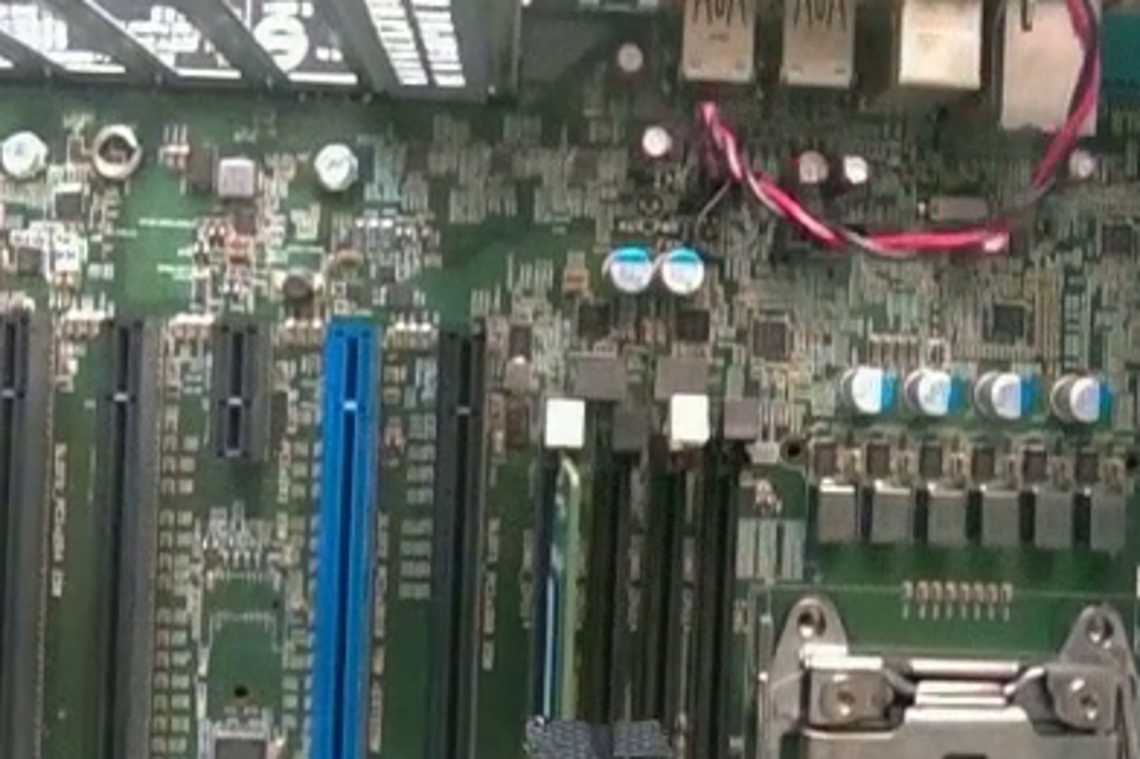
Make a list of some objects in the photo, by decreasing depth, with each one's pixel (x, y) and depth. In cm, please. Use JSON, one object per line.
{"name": "cylindrical capacitor", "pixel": [1077, 399], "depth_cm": 21.4}
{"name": "cylindrical capacitor", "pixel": [932, 391], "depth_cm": 21.3}
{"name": "cylindrical capacitor", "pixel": [629, 271], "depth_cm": 21.0}

